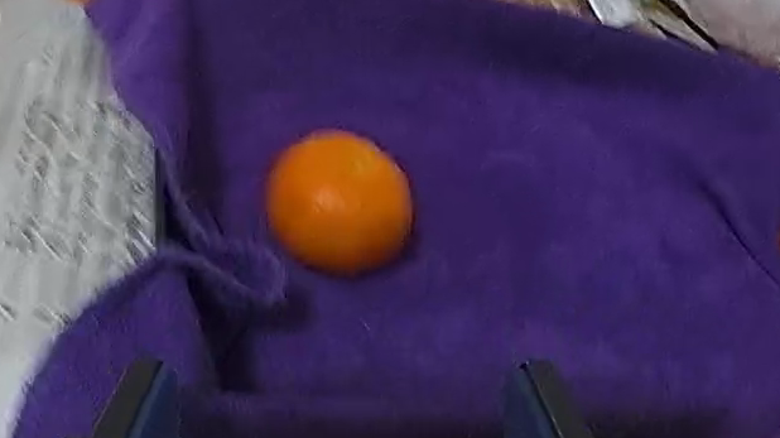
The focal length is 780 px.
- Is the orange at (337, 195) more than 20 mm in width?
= yes
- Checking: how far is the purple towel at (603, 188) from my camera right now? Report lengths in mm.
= 291
